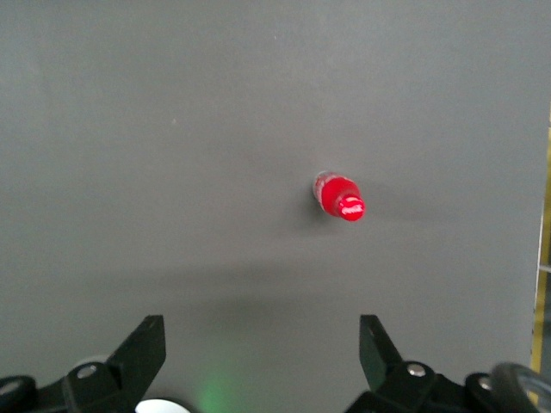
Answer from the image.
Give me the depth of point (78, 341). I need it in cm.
55.9 centimetres.
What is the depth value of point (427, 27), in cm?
48.7 centimetres.
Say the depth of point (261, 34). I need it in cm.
48.4 centimetres.
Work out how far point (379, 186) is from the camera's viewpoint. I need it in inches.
20.7 inches.
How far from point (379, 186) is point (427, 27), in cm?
24.5 centimetres.
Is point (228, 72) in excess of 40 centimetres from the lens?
Yes.
